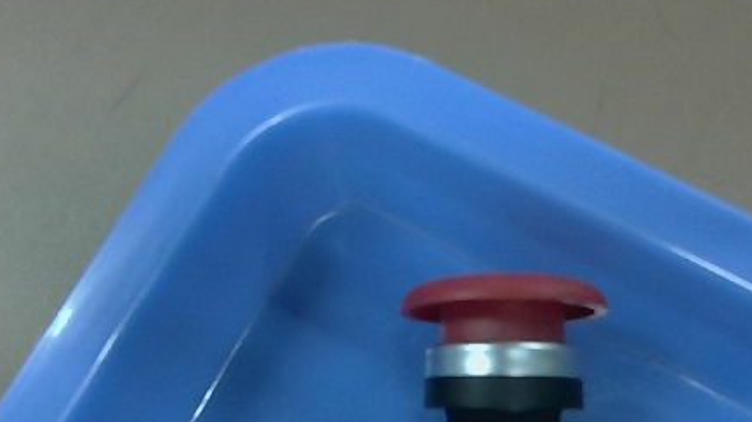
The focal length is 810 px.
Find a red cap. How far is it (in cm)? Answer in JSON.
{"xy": [478, 308], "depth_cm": 14.2}
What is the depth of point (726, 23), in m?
0.189
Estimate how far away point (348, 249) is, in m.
0.179
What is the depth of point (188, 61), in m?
0.197
